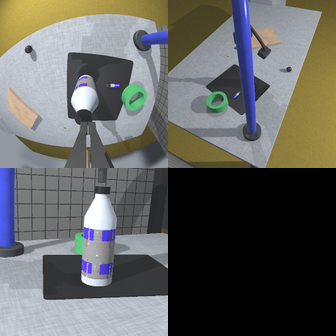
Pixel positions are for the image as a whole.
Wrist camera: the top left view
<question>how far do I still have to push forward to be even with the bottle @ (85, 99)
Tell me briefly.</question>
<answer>4.4 centimeters more.</answer>
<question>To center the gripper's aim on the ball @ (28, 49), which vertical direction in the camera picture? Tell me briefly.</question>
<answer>Looks like up.</answer>
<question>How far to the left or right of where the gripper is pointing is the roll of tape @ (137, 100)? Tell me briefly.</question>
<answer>Estimate: 23.9 centimeters to the right.</answer>
